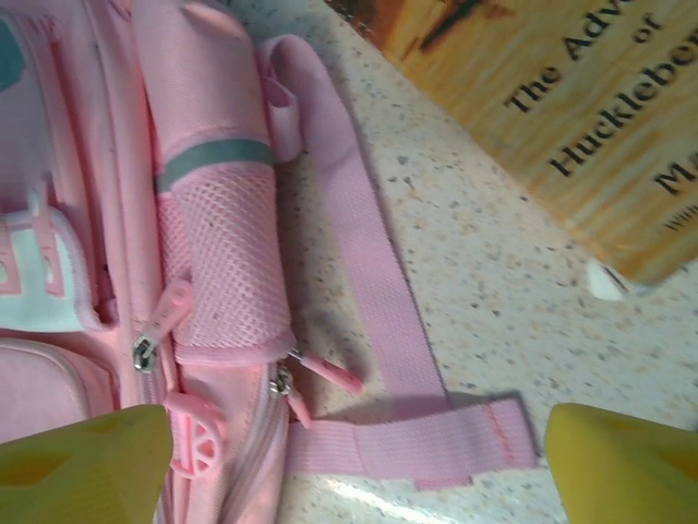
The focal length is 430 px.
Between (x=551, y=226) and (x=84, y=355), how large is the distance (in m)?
0.224

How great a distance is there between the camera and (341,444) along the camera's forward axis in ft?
0.650

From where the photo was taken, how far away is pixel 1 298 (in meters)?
0.229

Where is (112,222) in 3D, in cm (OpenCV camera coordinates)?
(-10.5, -2.0, 18.7)

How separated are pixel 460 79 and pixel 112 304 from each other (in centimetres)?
17.7

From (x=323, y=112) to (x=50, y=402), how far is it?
7.82 inches

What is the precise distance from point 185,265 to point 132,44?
0.326 ft

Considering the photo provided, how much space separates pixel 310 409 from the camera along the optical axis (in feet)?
0.675

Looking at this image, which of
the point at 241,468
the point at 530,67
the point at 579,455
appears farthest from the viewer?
the point at 241,468

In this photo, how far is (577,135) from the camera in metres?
0.129

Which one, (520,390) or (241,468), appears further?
(241,468)

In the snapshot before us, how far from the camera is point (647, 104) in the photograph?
0.119m

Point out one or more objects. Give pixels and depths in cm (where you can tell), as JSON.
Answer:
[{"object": "loose pink strap", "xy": [376, 294], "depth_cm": 18.4}, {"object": "zipper pulls", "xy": [328, 373], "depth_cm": 18.3}, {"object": "mesh side pocket", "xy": [224, 255]}]

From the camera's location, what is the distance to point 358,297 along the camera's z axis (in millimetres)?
188

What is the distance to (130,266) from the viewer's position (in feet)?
0.598

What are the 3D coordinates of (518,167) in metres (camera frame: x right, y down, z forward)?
(0.055, -0.032, 0.139)

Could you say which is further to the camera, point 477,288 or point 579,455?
point 477,288

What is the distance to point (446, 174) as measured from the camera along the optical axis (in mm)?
170
